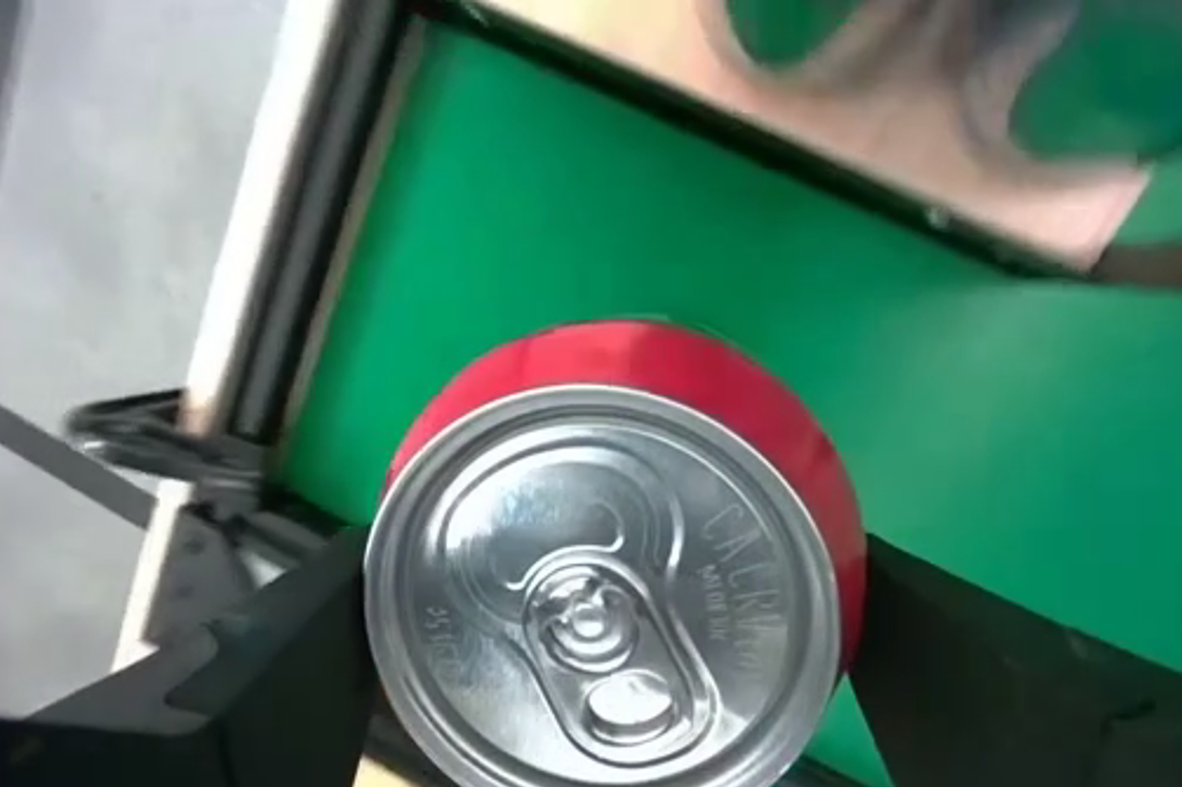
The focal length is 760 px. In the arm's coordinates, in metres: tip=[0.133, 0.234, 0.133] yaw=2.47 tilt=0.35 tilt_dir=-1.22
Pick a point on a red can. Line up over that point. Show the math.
Red can: at (605, 614)
Where the gripper would land: (612, 562)
Error right in the picture ≈ 0.004 m
Error up in the picture ≈ 0.002 m
Picture right, in the arm's axes = (cos(yaw), sin(yaw)) = (cos(2.47), sin(2.47)) = (-0.783, 0.622)
Picture up, in the arm's axes = (-sin(yaw), cos(yaw)) = (-0.622, -0.783)
Move = error right * picture right + error up * picture up = 0.004 * (-0.783, 0.622) + 0.002 * (-0.622, -0.783) = (-0.004, 0.001) m
Goal = tip + move = (0.133, 0.234) + (-0.004, 0.001) = (0.129, 0.235) m
Distance to move = sqrt((-0.004)^2 + 0.001^2) = 0.004 m
Lined up before the move (within 0.02 m)? 0.004 < 0.02, so yes
